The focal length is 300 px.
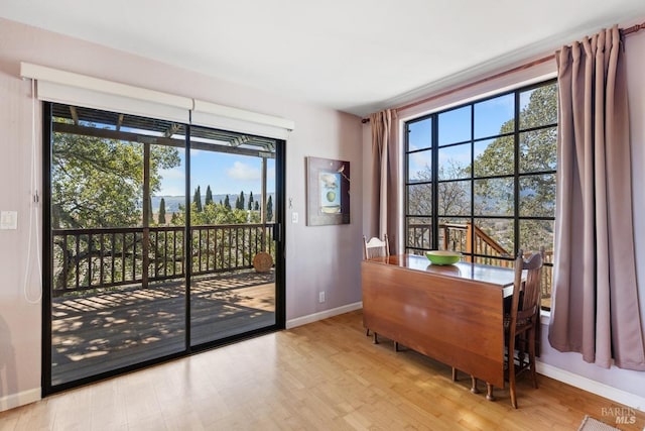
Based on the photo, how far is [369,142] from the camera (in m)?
3.87

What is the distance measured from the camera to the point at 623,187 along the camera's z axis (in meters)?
1.91

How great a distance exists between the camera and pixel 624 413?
185 centimetres

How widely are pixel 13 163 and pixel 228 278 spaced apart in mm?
2387

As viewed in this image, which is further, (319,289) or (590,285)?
(319,289)

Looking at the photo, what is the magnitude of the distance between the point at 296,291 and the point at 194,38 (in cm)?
252

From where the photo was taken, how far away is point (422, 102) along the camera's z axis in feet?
10.5

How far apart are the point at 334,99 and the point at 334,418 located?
297 centimetres

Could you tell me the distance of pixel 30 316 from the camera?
6.60 ft

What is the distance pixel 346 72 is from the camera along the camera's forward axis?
271 cm

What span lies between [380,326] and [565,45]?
8.63 feet

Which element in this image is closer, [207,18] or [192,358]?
[207,18]

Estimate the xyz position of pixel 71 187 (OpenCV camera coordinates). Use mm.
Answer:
(-1935, -217, 2293)

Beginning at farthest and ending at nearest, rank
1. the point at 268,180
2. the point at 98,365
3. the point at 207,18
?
the point at 268,180, the point at 98,365, the point at 207,18

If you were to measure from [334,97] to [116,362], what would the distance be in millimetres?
3207

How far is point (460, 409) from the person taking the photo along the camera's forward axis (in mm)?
1891

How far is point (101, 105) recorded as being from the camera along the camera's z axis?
2188mm

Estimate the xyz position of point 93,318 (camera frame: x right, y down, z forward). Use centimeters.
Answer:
(-213, 95, 277)

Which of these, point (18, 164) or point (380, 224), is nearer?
point (18, 164)

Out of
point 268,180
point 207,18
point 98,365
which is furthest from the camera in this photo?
point 268,180

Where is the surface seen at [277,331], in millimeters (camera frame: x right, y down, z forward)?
(-479, 1238, 3182)

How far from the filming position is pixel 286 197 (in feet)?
10.7

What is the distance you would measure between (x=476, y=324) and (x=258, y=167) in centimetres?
252
